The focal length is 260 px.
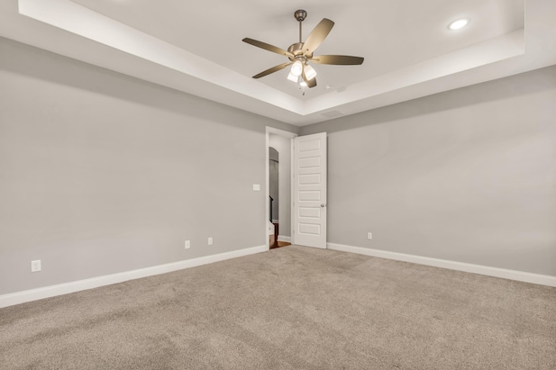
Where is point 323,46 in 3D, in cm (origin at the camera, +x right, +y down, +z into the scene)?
(59, -181, 338)

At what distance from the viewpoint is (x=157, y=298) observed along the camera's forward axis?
2.88 m

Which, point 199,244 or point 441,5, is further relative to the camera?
point 199,244

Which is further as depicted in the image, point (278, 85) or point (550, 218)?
point (278, 85)

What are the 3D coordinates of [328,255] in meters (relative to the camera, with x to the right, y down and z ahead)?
(0.97, 1.35, 4.95)

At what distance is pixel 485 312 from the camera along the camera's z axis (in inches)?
101

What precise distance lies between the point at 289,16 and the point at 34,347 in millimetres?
3741

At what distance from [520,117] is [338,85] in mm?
2615

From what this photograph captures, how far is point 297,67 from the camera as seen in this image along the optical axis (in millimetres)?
2662

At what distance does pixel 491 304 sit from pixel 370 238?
2273mm

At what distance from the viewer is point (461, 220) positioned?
3.95 m

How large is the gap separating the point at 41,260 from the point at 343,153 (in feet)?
16.3

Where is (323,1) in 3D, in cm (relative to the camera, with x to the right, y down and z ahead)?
(46, -184, 259)

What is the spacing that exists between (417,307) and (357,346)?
43.1 inches

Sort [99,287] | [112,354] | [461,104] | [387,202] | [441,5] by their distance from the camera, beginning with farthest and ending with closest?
[387,202], [461,104], [99,287], [441,5], [112,354]

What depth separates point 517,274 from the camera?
3.48 meters

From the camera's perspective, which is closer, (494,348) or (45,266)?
(494,348)

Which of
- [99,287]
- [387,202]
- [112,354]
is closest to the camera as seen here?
[112,354]

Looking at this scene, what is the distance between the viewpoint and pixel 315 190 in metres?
5.67

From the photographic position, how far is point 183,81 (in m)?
3.76

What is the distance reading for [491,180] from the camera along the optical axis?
3.72 metres

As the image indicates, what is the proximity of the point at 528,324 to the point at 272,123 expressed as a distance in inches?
189

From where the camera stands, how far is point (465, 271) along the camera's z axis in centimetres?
387
